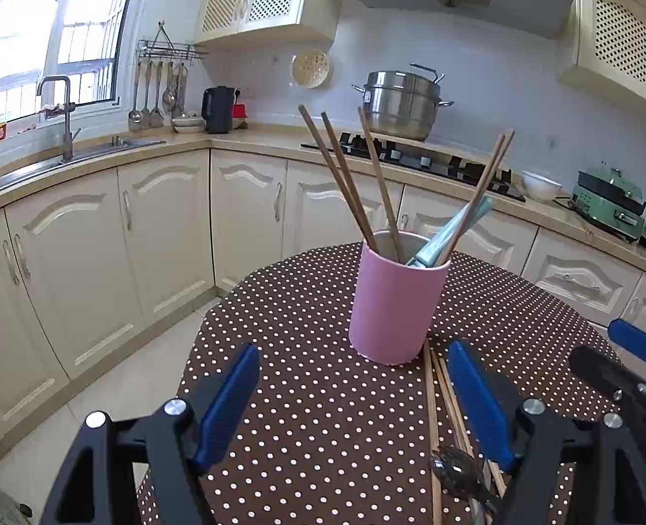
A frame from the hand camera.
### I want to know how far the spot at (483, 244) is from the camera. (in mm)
The camera is 762 mm from the spot at (483, 244).

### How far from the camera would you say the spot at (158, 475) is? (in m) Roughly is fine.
Its depth is about 0.05 m.

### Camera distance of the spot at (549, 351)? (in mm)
294 mm.

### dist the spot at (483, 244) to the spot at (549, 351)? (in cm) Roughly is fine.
The distance is about 52 cm.

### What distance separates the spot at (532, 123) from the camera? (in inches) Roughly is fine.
The depth is 38 in.

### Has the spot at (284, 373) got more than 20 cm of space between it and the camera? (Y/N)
Y

